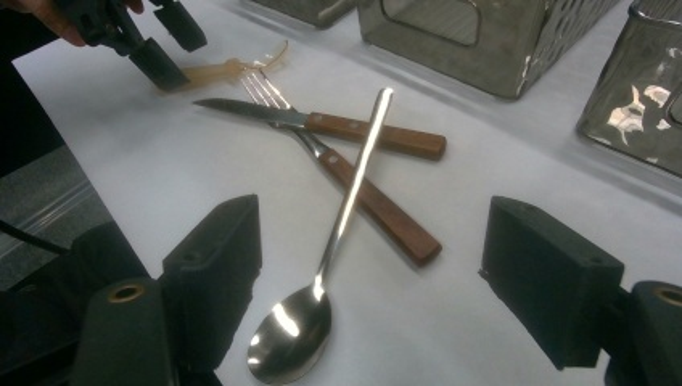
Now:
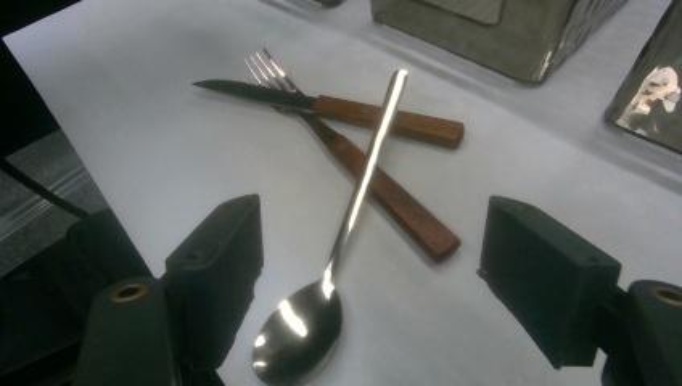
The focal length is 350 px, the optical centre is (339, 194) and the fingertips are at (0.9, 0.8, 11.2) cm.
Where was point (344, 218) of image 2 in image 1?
[334, 226]
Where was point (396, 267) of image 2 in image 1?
[382, 272]
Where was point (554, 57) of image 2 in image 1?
[528, 74]
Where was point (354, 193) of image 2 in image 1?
[343, 203]
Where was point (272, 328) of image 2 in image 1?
[267, 329]
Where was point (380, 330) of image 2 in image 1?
[367, 330]
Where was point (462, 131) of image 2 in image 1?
[444, 143]
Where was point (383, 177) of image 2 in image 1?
[371, 188]
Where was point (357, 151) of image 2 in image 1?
[346, 164]
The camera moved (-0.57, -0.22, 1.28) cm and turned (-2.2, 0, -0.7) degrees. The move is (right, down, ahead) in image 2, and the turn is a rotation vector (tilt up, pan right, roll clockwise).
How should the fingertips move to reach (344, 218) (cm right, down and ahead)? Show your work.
In image 1: (334, 226)
Lens distortion: small
Corrected for the turn = (334, 226) rotated by (2.2, 0, 0.7) degrees = (334, 212)
Disparity in x = 334 - 344 = -10 px
Pixels from centre = 334 - 339 = -5 px
Depth = (focal length * move right - pixels from centre * move ahead) / disparity = (350 * (-0.57) - (-5) * 1.28) / (-10) = (-199.5 - (-6.4)) / (-10) = -193.1 / (-10) = 19.3 cm
Right of the camera = (x - centre x) * depth / focal length = (344 - 339) * 19.3 / 350 = 0.3 cm
Down from the camera = (y - centre y) * depth / focal length = (218 - 194) * 19.3 / 350 = 1.3 cm
Offset = (right, down, depth) - fingertips = (0.3, 1.3, 19.3) - (0.9, 0.8, 11.2) = (-0.6, 0.5, 8.1) cm
Is that point where the fingertips would close? no
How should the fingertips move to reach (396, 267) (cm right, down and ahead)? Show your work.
In image 1: (382, 272)
Lens distortion: small
Corrected for the turn = (382, 272) rotated by (2.2, 0, 0.7) degrees = (381, 259)
Disparity in x = 381 - 396 = -15 px
Pixels from centre = 381 - 339 = 42 px
Depth = (focal length * move right - pixels from centre * move ahead) / disparity = (350 * (-0.57) - 42 * 1.28) / (-15) = (-199.5 - 53.76) / (-15) = -253.26 / (-15) = 16.9 cm
Right of the camera = (x - centre x) * depth / focal length = (396 - 339) * 16.9 / 350 = 2.8 cm
Down from the camera = (y - centre y) * depth / focal length = (267 - 194) * 16.9 / 350 = 3.5 cm
Offset = (right, down, depth) - fingertips = (2.8, 3.5, 16.9) - (0.9, 0.8, 11.2) = (1.9, 2.7, 5.7) cm
Is that point where the fingertips would close? no
